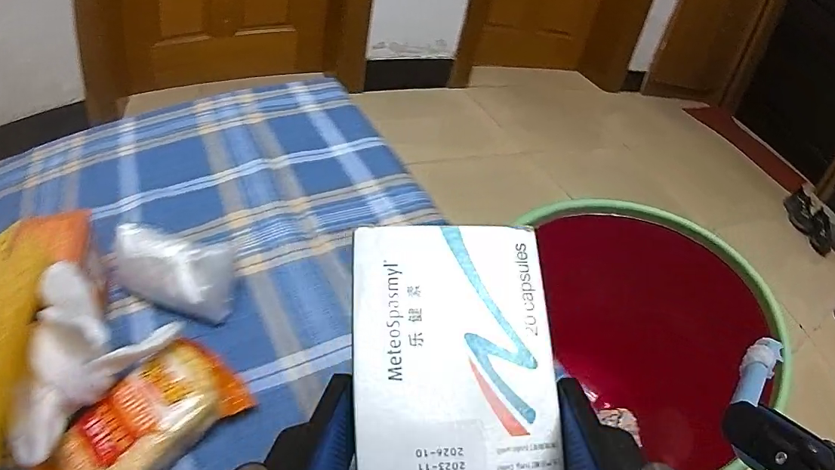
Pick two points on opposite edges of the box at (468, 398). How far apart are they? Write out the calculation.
Real span ≈ 4.8 cm
Opposite edges: (353, 408), (555, 391)
Span in the image = sqrt((555 - 353)^2 + (408 - 391)^2) = 203 px
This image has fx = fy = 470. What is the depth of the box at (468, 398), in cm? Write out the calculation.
Depth = focal length * real span / span in the image = 470 * 4.8 / 203 = 11.1 cm
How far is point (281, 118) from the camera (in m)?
0.328
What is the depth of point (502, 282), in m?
0.117
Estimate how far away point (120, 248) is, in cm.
18.2
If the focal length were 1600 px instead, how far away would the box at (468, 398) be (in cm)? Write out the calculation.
Depth = focal length * real span / span in the image = 1600 * 4.8 / 203 = 37.8 cm
